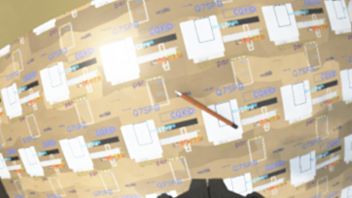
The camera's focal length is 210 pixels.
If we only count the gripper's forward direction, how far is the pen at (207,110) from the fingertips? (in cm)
roughly 25.4 cm
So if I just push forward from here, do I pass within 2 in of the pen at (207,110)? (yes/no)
yes
